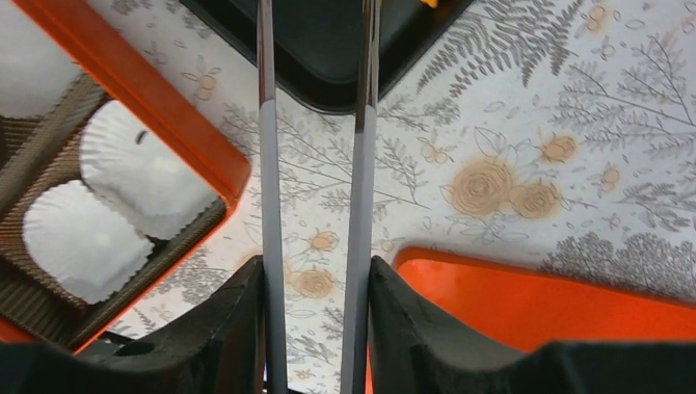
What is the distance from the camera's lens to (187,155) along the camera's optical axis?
24.2 cm

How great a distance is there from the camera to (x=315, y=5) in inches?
10.43

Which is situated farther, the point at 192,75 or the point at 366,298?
the point at 192,75

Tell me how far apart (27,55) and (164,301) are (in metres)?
0.20

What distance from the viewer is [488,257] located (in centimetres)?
34.4

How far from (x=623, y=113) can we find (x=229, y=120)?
25.7cm

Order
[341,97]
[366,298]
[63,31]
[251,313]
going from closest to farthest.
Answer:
[251,313] → [366,298] → [63,31] → [341,97]

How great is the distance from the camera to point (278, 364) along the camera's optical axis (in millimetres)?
126

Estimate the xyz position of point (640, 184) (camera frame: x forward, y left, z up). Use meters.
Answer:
(0.323, -0.203, 0.009)

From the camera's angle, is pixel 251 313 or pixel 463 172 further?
pixel 463 172

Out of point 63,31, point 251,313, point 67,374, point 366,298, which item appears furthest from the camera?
point 63,31

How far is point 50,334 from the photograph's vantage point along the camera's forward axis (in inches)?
12.29

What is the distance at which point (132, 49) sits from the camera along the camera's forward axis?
0.27 metres

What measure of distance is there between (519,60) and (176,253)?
24.6 cm

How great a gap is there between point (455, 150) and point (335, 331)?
176 mm

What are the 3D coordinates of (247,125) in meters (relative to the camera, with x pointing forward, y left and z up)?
(0.294, 0.067, 0.047)

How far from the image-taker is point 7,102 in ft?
0.86

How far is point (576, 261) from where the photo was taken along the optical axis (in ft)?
1.14

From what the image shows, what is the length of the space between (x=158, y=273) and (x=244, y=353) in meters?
0.21

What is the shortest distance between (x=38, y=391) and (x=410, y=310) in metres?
0.07

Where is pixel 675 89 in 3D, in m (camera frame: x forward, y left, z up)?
(0.296, -0.207, 0.068)

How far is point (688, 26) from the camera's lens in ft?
0.92
